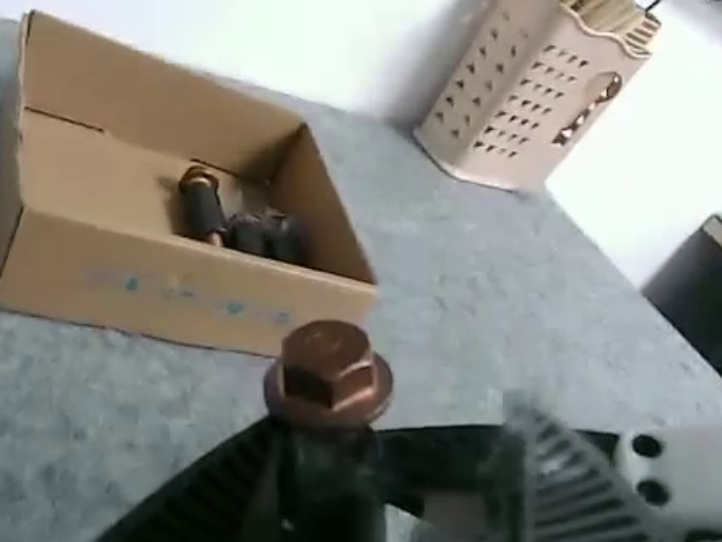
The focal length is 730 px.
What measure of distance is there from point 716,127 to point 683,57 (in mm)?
187

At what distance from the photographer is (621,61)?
0.637 metres

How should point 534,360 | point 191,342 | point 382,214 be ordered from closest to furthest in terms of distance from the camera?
1. point 191,342
2. point 534,360
3. point 382,214

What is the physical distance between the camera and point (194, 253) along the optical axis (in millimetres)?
278

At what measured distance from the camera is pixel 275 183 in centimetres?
44.0

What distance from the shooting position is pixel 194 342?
0.310 meters

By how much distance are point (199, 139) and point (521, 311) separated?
0.246m

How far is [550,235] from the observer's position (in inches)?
26.42

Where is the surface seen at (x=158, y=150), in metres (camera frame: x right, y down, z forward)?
(-0.113, -0.067, 0.412)

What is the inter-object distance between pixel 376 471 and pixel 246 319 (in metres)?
0.203

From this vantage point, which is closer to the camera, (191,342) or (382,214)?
(191,342)

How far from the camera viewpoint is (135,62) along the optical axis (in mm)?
375

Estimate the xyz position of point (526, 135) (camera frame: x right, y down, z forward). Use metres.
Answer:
(0.144, -0.118, 0.653)

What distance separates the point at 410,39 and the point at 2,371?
0.459 meters

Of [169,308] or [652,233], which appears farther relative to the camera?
[652,233]

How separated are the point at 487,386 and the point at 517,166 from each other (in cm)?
31.9

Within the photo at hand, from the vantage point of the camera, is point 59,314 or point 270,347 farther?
point 270,347

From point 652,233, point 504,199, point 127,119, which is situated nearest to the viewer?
point 127,119

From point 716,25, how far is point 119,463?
30.86 inches

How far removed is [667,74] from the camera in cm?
81.7

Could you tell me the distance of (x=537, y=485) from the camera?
99 millimetres

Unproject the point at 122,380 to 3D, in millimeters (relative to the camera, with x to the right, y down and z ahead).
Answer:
(-90, 41, 274)

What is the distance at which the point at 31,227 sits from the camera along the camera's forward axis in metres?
0.249
